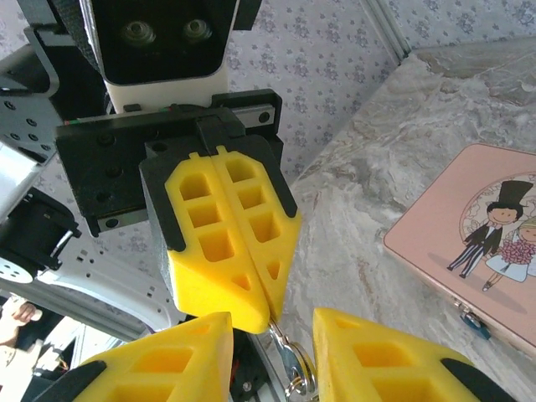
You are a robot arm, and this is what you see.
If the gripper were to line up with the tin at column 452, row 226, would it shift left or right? right
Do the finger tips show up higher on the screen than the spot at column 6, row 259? no
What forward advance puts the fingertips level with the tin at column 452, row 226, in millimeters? 246
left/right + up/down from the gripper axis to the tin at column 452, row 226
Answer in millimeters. right: 203 / down: 113
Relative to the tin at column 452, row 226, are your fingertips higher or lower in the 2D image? lower
